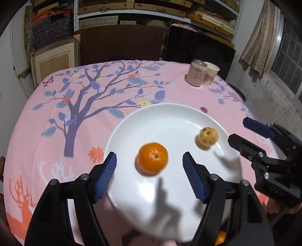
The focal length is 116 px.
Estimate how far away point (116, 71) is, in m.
0.38
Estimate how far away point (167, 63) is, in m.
0.48
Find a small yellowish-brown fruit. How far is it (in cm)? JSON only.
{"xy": [208, 138], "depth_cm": 19.8}
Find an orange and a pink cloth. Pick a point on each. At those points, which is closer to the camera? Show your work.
Orange: at (152, 158), depth ≈ 15.7 cm
Pink cloth: at (56, 113), depth ≈ 22.9 cm
Comparison: 15.7 < 22.9
Closer to the camera: orange
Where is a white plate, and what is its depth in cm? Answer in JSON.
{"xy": [169, 117], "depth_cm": 24.8}
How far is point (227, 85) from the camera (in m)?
0.45
